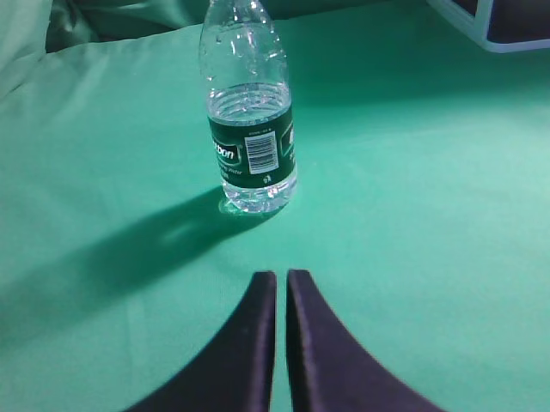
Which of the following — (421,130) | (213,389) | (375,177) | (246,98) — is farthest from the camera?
(421,130)

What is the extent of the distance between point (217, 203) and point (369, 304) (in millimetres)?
150

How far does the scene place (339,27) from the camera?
2.070 ft

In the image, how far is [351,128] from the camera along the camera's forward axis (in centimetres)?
41.4

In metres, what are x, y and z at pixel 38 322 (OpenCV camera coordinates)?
(-0.153, 0.085, 0.277)

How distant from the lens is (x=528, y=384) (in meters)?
0.211

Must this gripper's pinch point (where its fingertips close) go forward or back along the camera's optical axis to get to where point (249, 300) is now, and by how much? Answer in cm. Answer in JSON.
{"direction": "back", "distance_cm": 2.3}

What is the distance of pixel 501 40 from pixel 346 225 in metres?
0.358

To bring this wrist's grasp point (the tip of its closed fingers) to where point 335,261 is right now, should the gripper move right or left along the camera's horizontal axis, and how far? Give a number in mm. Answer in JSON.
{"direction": "right", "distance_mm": 39}

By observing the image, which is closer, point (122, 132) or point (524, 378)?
point (524, 378)

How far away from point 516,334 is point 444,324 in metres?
0.037

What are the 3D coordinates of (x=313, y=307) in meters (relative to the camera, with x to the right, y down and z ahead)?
(0.009, 0.026, 0.095)

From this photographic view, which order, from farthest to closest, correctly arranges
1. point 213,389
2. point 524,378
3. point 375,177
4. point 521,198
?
point 375,177
point 521,198
point 524,378
point 213,389

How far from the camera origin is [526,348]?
0.739 feet

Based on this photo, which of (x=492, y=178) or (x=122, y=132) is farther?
(x=122, y=132)

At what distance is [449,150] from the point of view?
0.368 meters

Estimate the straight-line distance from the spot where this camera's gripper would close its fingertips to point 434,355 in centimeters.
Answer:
14.7

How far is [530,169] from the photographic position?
33.5 cm

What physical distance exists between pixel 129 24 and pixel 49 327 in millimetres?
547

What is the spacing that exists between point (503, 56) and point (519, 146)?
194mm

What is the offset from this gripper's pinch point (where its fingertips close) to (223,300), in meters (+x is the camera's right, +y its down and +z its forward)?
(-0.035, 0.038, 0.151)

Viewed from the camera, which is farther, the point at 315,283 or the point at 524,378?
the point at 315,283

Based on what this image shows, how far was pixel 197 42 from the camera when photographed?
0.641 metres

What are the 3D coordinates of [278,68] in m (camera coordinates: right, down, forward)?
(0.002, -0.079, 0.271)

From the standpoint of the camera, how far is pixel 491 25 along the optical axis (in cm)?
50.5

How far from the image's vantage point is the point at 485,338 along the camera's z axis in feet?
0.762

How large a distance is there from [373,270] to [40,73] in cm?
56.6
